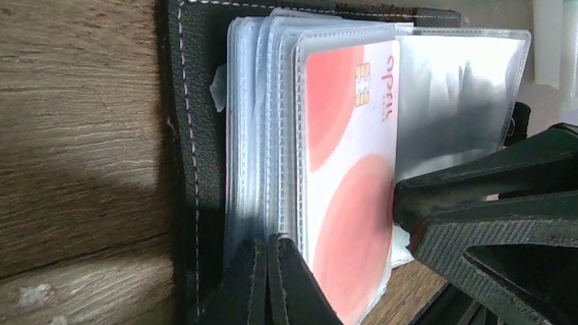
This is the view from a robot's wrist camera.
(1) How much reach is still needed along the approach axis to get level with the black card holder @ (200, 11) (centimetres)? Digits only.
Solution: 1.1
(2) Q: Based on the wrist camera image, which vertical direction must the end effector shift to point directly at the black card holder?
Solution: up
